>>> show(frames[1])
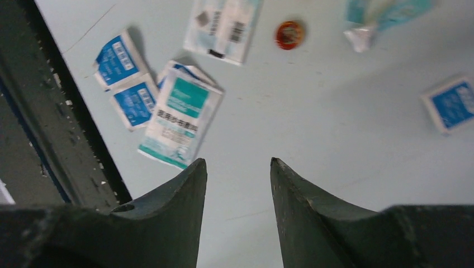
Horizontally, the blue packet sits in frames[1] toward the left.
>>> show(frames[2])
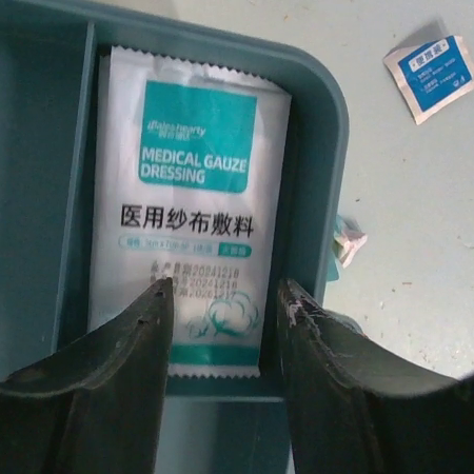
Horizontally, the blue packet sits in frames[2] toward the right.
